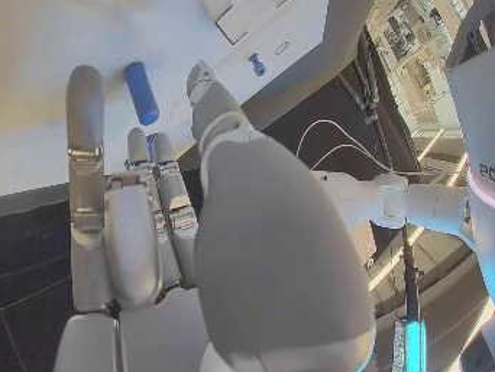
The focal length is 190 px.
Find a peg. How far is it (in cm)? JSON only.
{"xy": [142, 93], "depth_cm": 12.8}
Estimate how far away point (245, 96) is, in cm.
33.9
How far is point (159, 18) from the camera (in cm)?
12.2
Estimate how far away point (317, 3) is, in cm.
19.0
